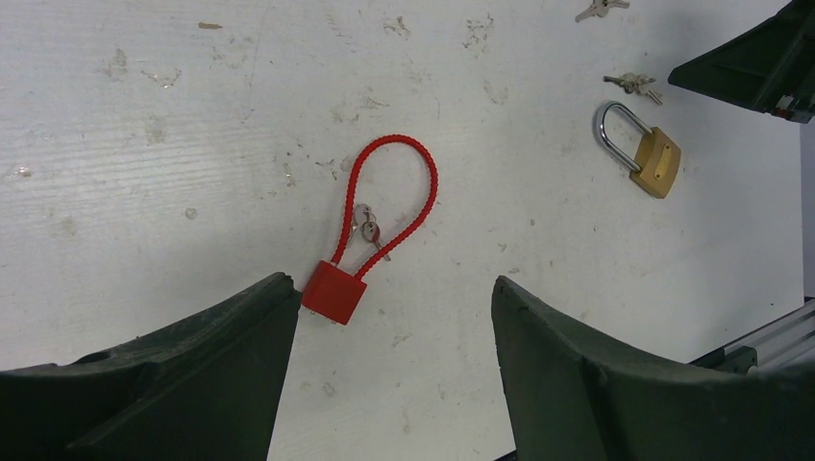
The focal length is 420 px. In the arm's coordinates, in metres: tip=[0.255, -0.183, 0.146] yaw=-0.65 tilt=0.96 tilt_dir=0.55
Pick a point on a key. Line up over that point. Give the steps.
Key: pixel (369, 228)
Spot straight below the gripper: (303, 258)
Gap right in the image ~ 0.043 m
Gap up in the image ~ 0.020 m
Image right, in the arm's axes = (cos(yaw), sin(yaw)) = (cos(-0.65), sin(-0.65)) = (0.796, -0.605)
Image up, in the arm's axes = (-sin(yaw), cos(yaw)) = (0.605, 0.796)
Move = gap right * image right + gap up * image up = 0.043 * (0.796, -0.605) + 0.020 * (0.605, 0.796) = (0.046, -0.010) m
Goal = tip + move = (0.255, -0.183) + (0.046, -0.010) = (0.301, -0.193) m
Distance to move = sqrt(0.046**2 + (-0.010)**2) = 0.047 m
Lined up before the move (within 0.02 m)? 0.047 >= 0.02, so no
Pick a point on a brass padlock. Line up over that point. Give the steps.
Brass padlock: pixel (654, 165)
Spot straight below the gripper: (303, 258)
Gap right in the image ~ 0.333 m
Gap up in the image ~ 0.082 m
Image right, in the arm's axes = (cos(yaw), sin(yaw)) = (cos(-0.65), sin(-0.65)) = (0.796, -0.605)
Image up, in the arm's axes = (-sin(yaw), cos(yaw)) = (0.605, 0.796)
Move = gap right * image right + gap up * image up = 0.333 * (0.796, -0.605) + 0.082 * (0.605, 0.796) = (0.315, -0.136) m
Goal = tip + move = (0.255, -0.183) + (0.315, -0.136) = (0.570, -0.319) m
Distance to move = sqrt(0.315**2 + (-0.136)**2) = 0.343 m
Lined up before the move (within 0.02 m)? 0.343 >= 0.02, so no
